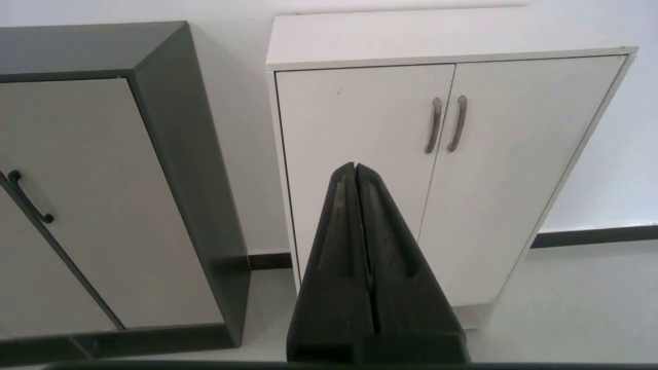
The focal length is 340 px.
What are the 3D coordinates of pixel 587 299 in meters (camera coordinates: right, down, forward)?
(0.757, 0.323, 0.974)

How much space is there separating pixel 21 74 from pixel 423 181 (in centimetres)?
58.5

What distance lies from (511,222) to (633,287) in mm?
697

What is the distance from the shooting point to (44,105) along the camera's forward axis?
443 millimetres

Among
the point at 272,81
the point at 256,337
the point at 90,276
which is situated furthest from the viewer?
the point at 256,337

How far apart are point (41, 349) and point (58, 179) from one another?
0.615 meters

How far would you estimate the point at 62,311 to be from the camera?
71.8 cm

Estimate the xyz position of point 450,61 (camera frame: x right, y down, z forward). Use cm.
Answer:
(16.4, -17.2, 44.8)

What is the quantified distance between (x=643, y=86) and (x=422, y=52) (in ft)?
2.276

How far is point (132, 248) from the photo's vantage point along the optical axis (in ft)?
2.026

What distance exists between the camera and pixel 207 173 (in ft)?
2.288

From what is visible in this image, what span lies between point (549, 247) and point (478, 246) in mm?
584

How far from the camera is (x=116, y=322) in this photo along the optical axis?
759 mm

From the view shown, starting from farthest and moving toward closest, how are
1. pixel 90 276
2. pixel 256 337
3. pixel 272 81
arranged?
pixel 256 337 > pixel 90 276 > pixel 272 81

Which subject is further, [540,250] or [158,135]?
[540,250]

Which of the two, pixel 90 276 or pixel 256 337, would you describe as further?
pixel 256 337

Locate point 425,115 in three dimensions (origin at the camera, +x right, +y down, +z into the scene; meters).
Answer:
(0.141, -0.108, 0.492)

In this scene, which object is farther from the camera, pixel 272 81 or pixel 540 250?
pixel 540 250

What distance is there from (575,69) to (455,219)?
0.299 metres

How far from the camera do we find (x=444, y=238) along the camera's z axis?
0.664 metres

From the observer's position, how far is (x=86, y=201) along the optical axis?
1.786ft

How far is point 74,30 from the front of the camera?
58.4cm

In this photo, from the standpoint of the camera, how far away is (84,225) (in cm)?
57.4
